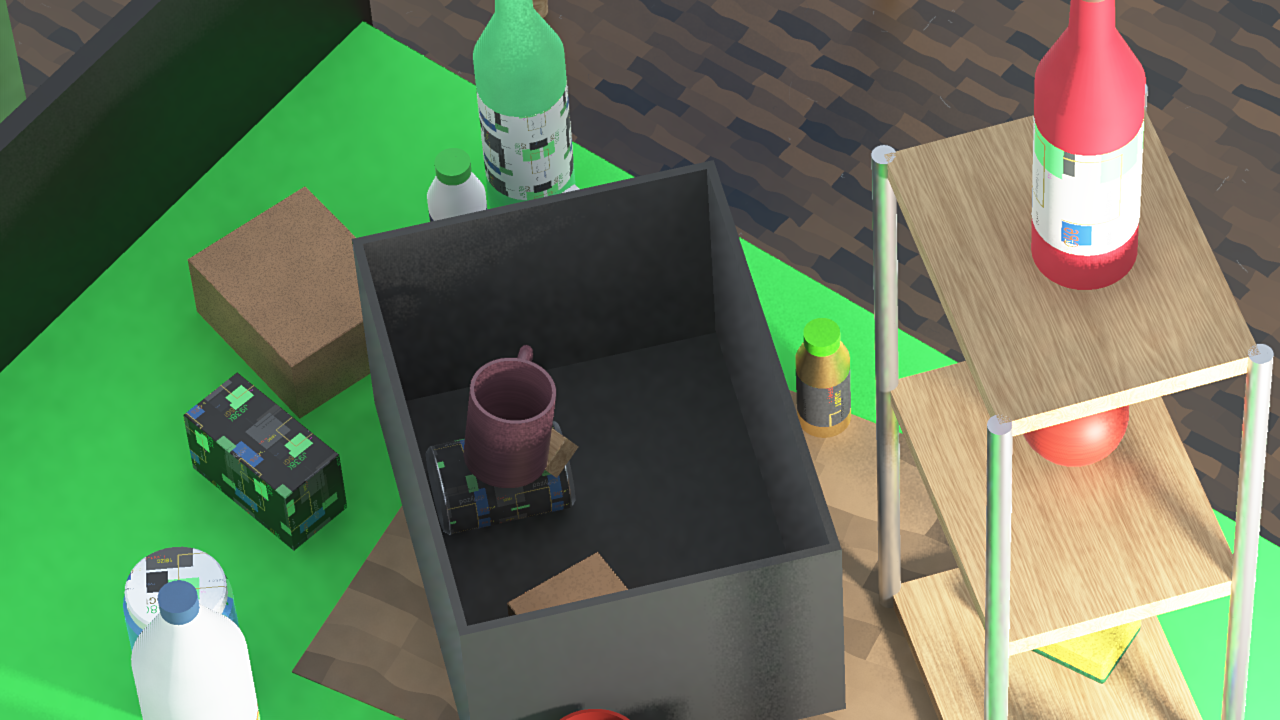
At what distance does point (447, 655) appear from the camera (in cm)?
429.2

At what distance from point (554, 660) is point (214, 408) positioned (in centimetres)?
43.5

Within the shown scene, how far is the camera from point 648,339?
452.2cm

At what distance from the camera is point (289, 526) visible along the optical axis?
439.8cm

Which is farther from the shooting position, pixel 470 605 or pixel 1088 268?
pixel 470 605

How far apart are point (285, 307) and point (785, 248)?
1.186 metres

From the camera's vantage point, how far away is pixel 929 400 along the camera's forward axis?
13.530 ft

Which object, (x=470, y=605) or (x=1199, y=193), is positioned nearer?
(x=470, y=605)

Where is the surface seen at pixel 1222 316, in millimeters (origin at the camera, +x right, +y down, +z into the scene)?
(411, -31, 3815)

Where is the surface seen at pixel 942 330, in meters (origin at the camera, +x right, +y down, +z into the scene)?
(0.309, -0.030, 5.510)

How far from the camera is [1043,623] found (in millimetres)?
3995

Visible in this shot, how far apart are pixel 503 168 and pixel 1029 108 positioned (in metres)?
1.242

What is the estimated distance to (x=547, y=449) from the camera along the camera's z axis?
4308mm

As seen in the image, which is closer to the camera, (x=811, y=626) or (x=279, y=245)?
(x=811, y=626)

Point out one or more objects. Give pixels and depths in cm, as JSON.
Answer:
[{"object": "bottle", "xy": [823, 380], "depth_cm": 440.6}]

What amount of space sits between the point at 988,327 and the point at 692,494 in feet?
2.178

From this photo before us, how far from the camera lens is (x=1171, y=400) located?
17.860ft

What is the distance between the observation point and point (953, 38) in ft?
18.853
